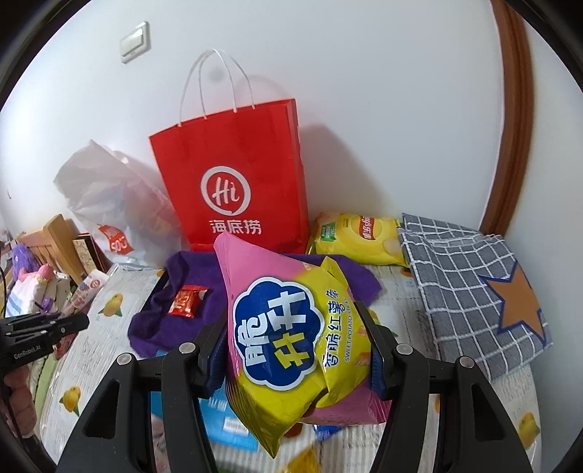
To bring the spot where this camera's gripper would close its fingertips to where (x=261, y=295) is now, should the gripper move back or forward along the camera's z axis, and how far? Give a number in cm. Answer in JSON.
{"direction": "back", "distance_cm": 4.3}

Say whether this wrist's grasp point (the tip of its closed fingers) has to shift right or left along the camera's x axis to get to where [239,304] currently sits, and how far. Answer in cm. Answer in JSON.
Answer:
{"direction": "left", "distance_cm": 2.4}

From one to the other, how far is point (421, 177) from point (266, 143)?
1.067ft

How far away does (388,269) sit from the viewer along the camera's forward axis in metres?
0.380

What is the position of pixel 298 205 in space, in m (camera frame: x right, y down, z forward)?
(0.003, -0.061, 0.323)

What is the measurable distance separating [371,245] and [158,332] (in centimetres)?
39.7

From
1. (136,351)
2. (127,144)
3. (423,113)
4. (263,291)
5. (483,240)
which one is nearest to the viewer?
(263,291)

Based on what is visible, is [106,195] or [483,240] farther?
[483,240]

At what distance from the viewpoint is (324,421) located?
7.5cm

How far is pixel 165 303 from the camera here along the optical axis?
0.346m

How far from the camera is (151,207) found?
0.371 metres

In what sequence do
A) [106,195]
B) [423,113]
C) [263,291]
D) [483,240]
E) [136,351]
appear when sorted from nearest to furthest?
[263,291] → [136,351] → [106,195] → [423,113] → [483,240]

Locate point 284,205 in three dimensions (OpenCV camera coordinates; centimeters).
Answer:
(-1.8, -6.2, 32.5)

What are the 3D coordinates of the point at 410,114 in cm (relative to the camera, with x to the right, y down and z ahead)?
(21.2, -24.8, 32.4)

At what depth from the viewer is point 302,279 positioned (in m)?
0.093

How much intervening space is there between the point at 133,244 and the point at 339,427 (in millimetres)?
462

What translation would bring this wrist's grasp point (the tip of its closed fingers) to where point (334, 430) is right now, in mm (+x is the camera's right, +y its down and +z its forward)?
(42, 166, 56)

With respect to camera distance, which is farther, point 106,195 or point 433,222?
point 433,222

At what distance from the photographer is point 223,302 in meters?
0.350

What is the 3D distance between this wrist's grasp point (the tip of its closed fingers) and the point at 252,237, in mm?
261

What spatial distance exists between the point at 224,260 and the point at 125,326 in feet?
1.274

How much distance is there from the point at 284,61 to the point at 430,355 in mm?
519

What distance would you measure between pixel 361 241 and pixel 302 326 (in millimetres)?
327

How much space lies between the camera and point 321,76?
304 mm

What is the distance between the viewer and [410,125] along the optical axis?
337 millimetres

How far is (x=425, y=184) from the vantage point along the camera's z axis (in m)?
0.404

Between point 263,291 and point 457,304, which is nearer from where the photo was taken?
point 263,291
